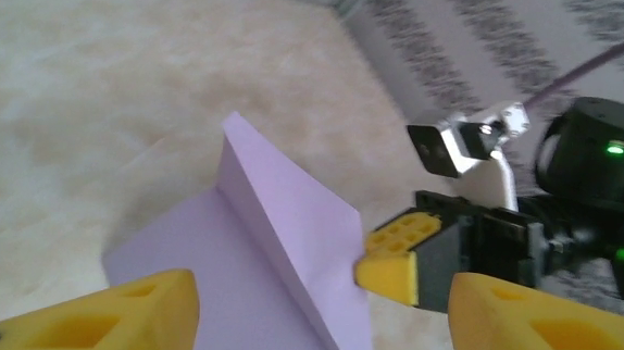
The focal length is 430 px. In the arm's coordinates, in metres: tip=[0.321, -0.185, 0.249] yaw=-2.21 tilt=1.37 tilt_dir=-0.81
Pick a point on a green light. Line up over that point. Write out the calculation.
Green light: at (623, 253)
Spot straight below the gripper: below the image
Gap right in the image ≈ 0.261 m
Gap up in the image ≈ 0.119 m
Image right, in the arm's axes = (cos(yaw), sin(yaw)) = (cos(-2.21), sin(-2.21)) = (-0.597, -0.803)
Image up, in the arm's axes = (-sin(yaw), cos(yaw)) = (0.803, -0.597)
Move = gap right · image right + gap up · image up = 0.261 · (-0.597, -0.803) + 0.119 · (0.803, -0.597) = (-0.060, -0.281) m
New position = tip + move = (0.321, -0.185) + (-0.060, -0.281) = (0.261, -0.466) m
Length of the move = √((-0.060)² + (-0.281)²) = 0.287 m
Lined up before the move (within 0.02 m)? 0.287 ≥ 0.02, so no
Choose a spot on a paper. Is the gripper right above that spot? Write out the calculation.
Paper: at (270, 245)
Spot straight below the gripper: below the image
Gap right in the image ≈ 0.061 m
Gap up in the image ≈ 0.106 m
Image right, in the arm's axes = (cos(yaw), sin(yaw)) = (cos(-2.21), sin(-2.21)) = (-0.597, -0.803)
Image up, in the arm's axes = (-sin(yaw), cos(yaw)) = (0.803, -0.597)
Move = gap right · image right + gap up · image up = 0.061 · (-0.597, -0.803) + 0.106 · (0.803, -0.597) = (0.049, -0.112) m
New position = tip + move = (0.321, -0.185) + (0.049, -0.112) = (0.370, -0.297) m
Length of the move = √(0.049² + (-0.112)²) = 0.122 m
Lined up (within 0.02 m)? 0.122 ≥ 0.02, so no
